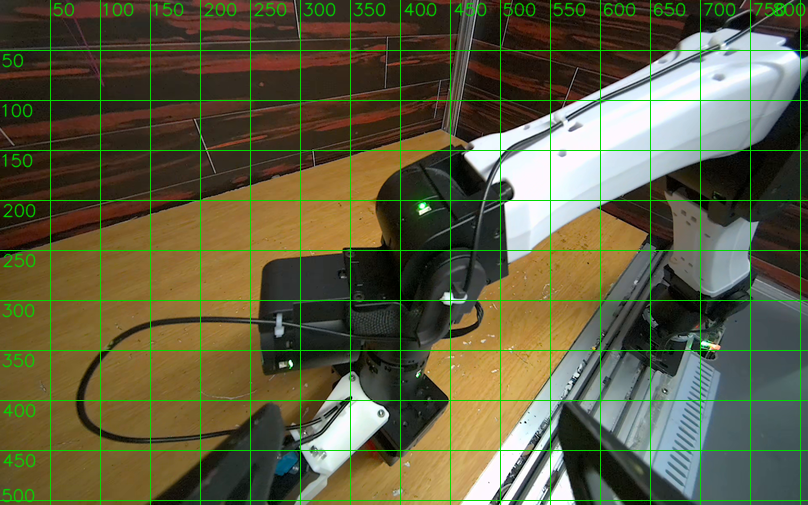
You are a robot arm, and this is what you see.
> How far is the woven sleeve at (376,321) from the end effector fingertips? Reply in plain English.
The gap from the gripper tips to the woven sleeve at (376,321) is around 81 mm.
